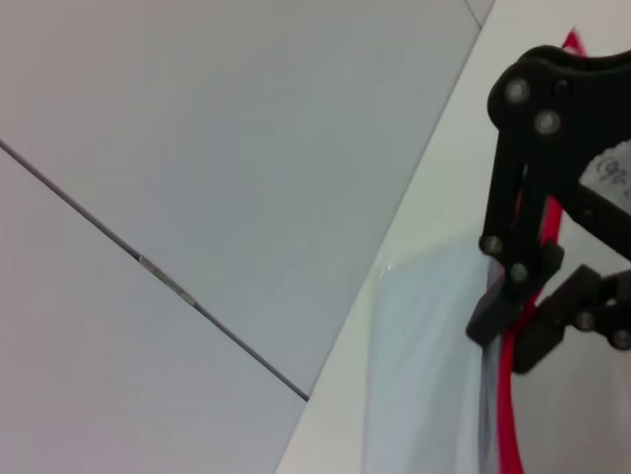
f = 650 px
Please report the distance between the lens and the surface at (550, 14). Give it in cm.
58 cm.
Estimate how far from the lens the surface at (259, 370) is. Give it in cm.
42 cm.
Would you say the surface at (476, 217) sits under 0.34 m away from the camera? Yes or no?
No.
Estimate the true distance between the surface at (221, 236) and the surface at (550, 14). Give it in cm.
37 cm.
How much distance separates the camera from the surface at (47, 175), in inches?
13 in.
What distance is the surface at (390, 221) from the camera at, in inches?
20 in.
